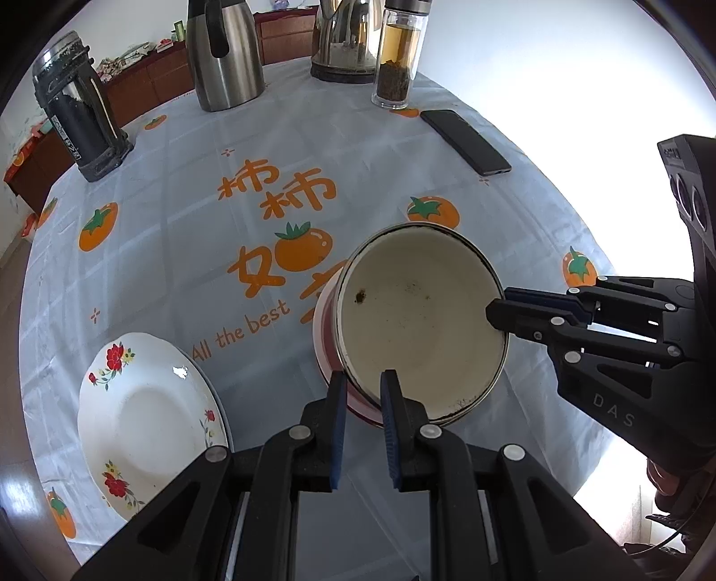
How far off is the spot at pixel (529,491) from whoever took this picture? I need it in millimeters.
About 48 millimeters from the camera.
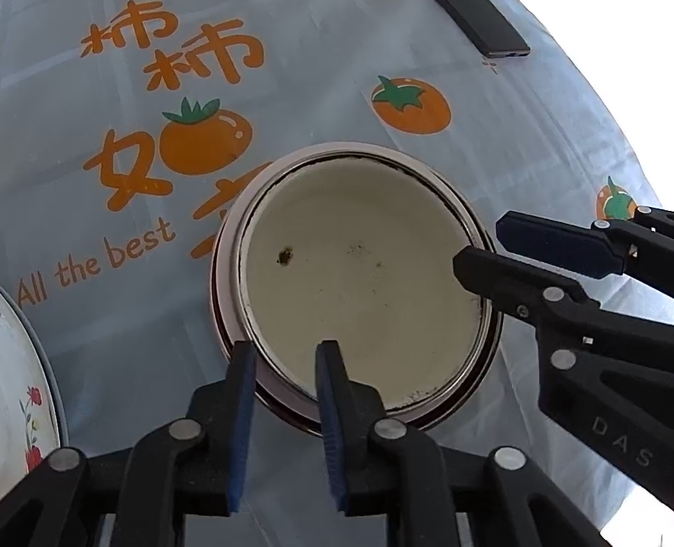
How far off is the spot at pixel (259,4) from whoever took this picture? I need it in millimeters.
About 264 millimeters from the camera.
